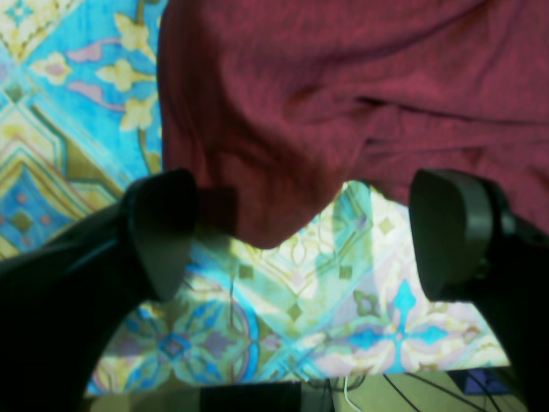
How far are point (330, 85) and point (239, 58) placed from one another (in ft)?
0.137

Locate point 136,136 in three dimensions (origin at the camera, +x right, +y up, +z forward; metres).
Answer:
(-0.061, 0.031, 0.148)

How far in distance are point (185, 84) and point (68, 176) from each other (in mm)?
67

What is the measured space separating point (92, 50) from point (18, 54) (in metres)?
0.030

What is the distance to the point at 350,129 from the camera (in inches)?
5.63

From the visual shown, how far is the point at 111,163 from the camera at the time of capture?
0.491ft

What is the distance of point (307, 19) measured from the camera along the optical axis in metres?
0.137

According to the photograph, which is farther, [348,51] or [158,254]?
[348,51]

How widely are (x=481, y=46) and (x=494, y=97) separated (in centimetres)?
2.6

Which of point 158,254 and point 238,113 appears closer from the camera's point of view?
point 158,254

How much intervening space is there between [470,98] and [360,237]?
0.295 feet

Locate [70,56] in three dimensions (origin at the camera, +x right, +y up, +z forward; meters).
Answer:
(-0.085, 0.063, 0.143)

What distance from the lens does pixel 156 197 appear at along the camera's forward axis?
0.081 metres

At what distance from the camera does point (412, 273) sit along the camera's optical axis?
16.2cm

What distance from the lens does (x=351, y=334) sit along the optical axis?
6.55 inches

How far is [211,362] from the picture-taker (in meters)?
0.162

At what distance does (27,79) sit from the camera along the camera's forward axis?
144 millimetres

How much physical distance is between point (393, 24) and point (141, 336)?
7.54 inches

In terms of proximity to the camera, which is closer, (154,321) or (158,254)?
(158,254)

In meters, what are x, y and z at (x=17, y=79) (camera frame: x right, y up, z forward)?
(-0.107, 0.053, 0.144)

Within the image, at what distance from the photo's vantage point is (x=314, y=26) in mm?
137
